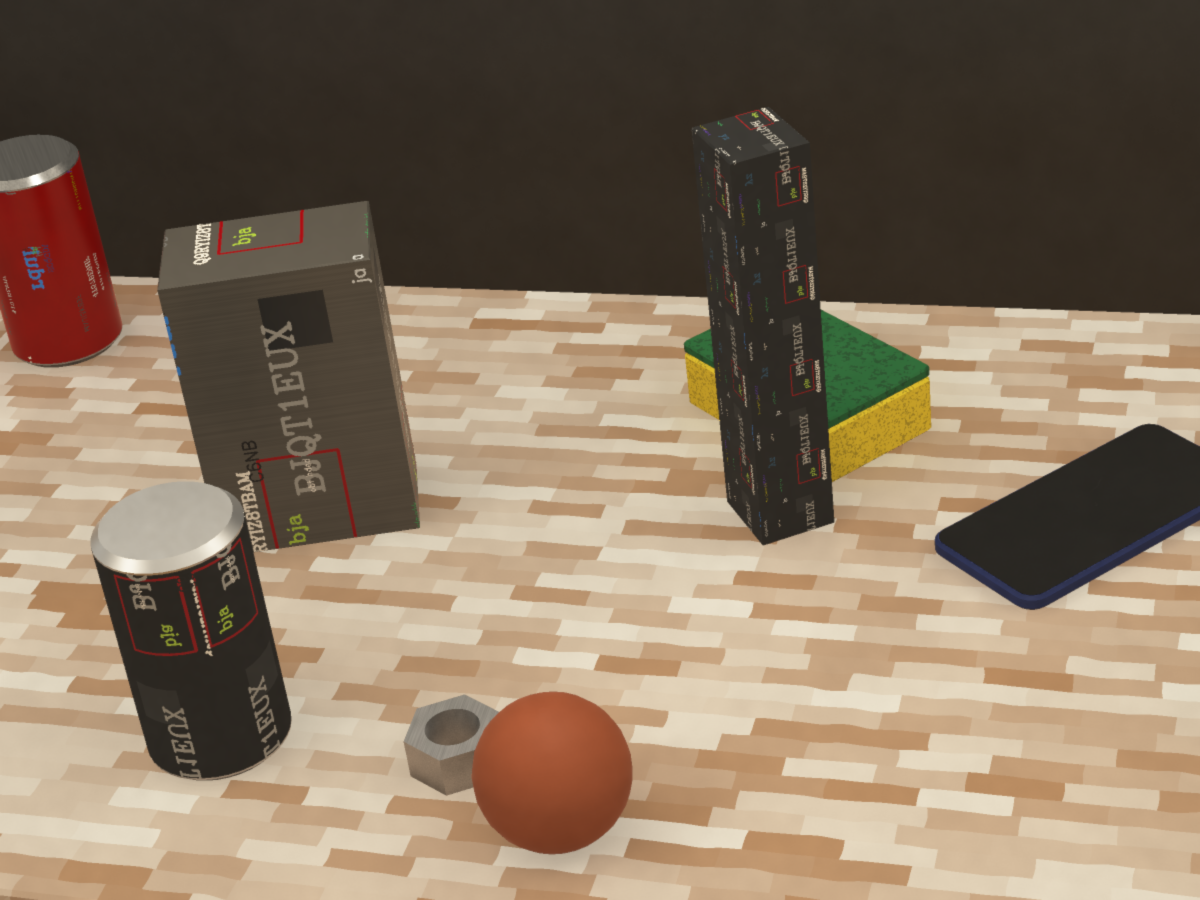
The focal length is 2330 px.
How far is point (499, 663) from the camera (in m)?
1.086
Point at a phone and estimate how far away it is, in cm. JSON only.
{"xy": [1080, 518], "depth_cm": 111.7}
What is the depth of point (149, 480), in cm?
125.0
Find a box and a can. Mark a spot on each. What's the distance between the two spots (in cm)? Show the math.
Box: at (292, 373), depth ≈ 112.8 cm
Can: at (52, 256), depth ≈ 132.2 cm
Difference across the image ≈ 17.7 cm
Depth difference = 132.2 - 112.8 = 19.4 cm
Total distance = √(difference across the image² + depth difference²) = √(17.7² + 19.4²) = 26.3 cm
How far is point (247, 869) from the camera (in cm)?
98.7
